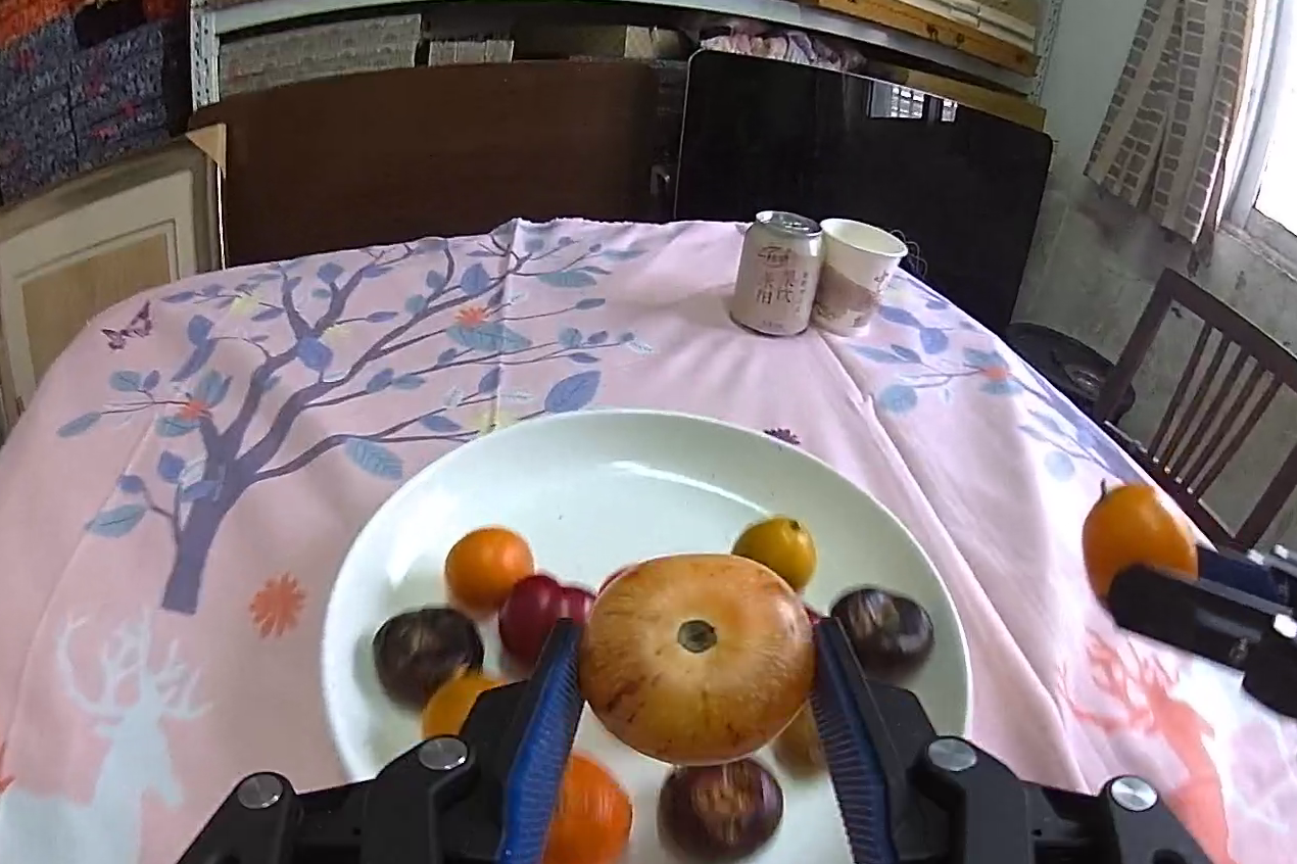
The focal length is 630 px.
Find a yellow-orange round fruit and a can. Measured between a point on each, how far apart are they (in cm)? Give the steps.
Yellow-orange round fruit: pixel (694, 649), depth ≈ 10.6 cm
Can: pixel (780, 261), depth ≈ 45.2 cm
Gap in the image plane ≈ 20.5 cm
Depth gap = 45.2 − 10.6 = 34.6 cm
Total distance = √(gap in the image plane² + depth gap²) = √(20.5² + 34.6²) = 40.2 cm
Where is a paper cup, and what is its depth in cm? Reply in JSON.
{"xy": [859, 252], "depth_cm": 45.4}
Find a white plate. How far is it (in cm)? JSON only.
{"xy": [604, 492], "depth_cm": 31.2}
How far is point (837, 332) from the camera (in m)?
0.51
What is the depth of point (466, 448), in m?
0.28
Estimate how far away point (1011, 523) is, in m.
0.35
